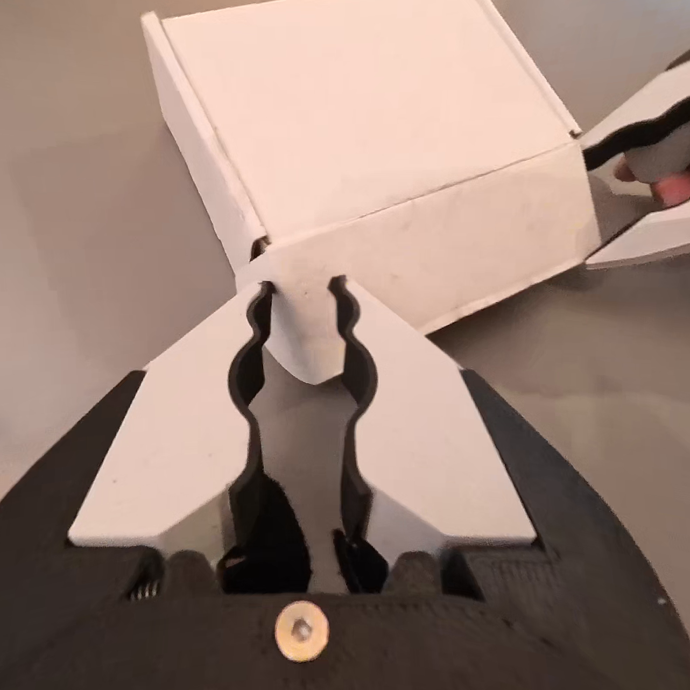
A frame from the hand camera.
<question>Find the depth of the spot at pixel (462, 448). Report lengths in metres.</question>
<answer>Relative to the camera, the spot at pixel (462, 448) sits at a depth of 0.079 m.</answer>
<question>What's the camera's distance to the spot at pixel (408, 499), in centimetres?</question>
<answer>The distance between the lens and the spot at pixel (408, 499) is 7.0 cm.</answer>
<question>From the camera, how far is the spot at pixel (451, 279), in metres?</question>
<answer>In camera coordinates, the spot at pixel (451, 279) has a depth of 0.175 m.</answer>
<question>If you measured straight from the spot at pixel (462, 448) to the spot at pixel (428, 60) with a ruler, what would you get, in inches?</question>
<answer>The direct distance between the spot at pixel (462, 448) and the spot at pixel (428, 60) works out to 6.8 in.</answer>
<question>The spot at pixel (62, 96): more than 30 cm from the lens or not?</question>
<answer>No</answer>
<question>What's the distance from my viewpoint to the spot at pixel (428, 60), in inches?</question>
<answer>Relative to the camera, the spot at pixel (428, 60) sits at a depth of 7.2 in.</answer>
